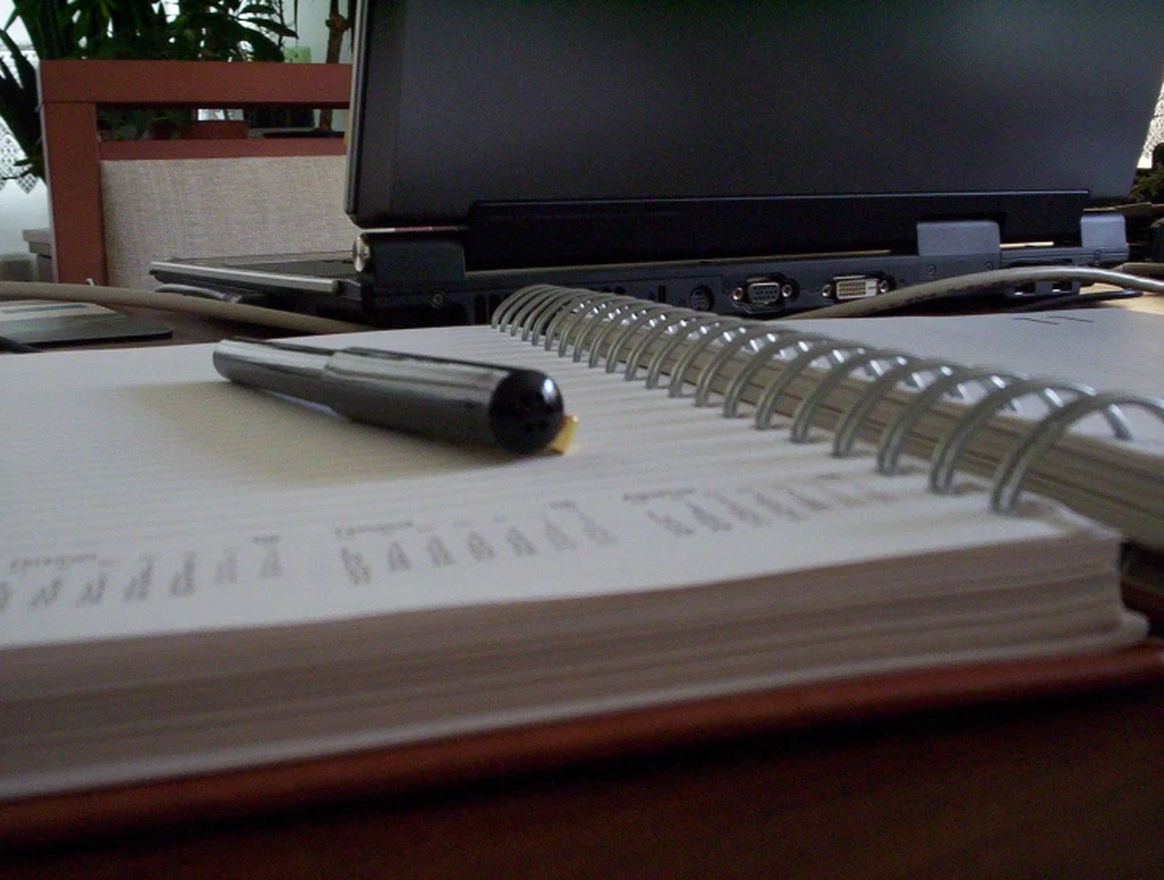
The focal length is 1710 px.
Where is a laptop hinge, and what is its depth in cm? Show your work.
Pixel: (410, 258)
Opposite edges: (355, 257), (464, 261)
Apparent size = sqrt((464 - 355)**2 + (261 - 257)**2) = 109 px
Physical size ~ 5.9 cm
Distance = focal length * physical size / apparent size = 1710 * 5.9 / 109 = 92.6 cm
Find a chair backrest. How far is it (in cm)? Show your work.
Pixel: (185, 173)
Opposite edges: (49, 173), (343, 160)
Apparent size = sqrt((343 - 49)**2 + (173 - 160)**2) = 294 px
Physical size ~ 28.0 cm
Distance = focal length * physical size / apparent size = 1710 * 28.0 / 294 = 162.9 cm
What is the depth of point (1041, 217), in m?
1.083
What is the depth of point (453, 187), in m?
0.917
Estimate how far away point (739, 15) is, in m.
0.955
